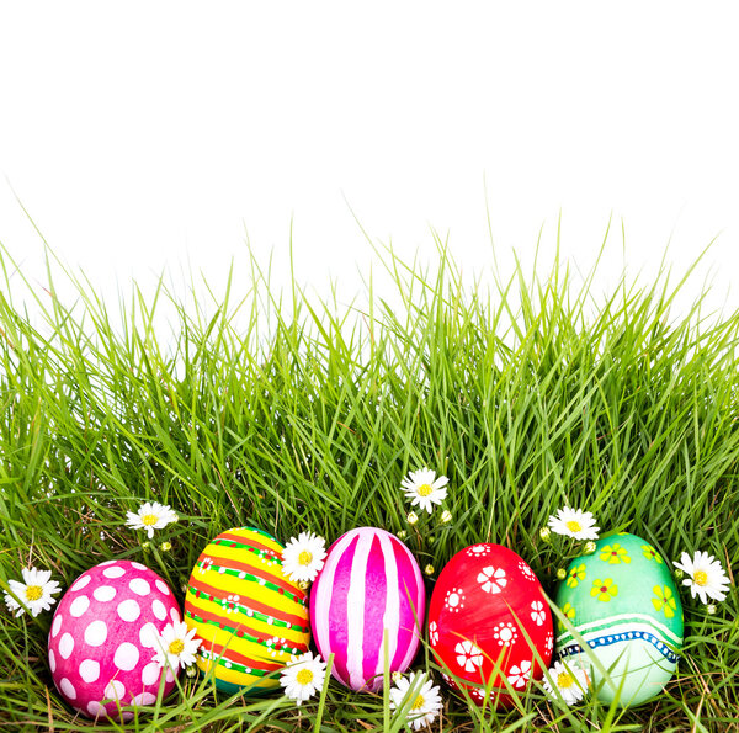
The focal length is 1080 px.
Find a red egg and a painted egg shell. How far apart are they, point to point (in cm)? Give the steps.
Red egg: pixel (490, 622), depth ~ 35.4 cm
Painted egg shell: pixel (622, 617), depth ~ 35.8 cm
Offset across the image ~ 4.4 cm
Depth offset = 35.8 - 35.4 = 0.4 cm
Distance = sqrt(offset across the image**2 + depth offset**2) = sqrt(4.4**2 + 0.4**2) = 4.4 cm
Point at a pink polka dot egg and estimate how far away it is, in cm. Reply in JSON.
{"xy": [111, 638], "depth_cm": 35.7}
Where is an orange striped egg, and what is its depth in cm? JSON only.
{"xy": [245, 611], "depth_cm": 36.4}
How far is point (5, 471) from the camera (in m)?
0.391
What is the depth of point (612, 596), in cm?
36.1
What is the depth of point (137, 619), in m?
0.361
